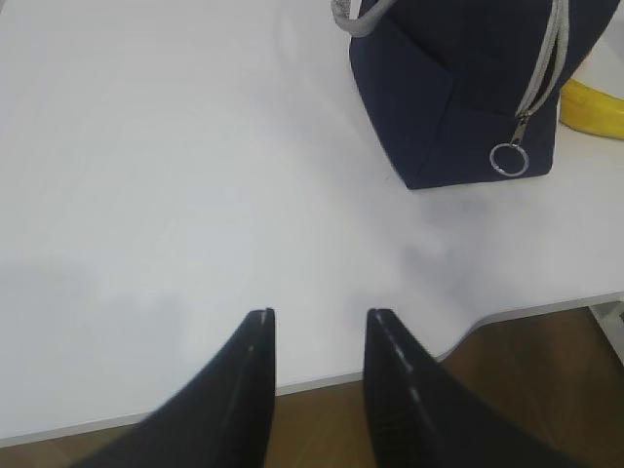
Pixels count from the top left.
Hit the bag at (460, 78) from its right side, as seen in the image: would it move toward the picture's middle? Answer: yes
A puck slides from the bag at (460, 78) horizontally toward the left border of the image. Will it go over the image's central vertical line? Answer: yes
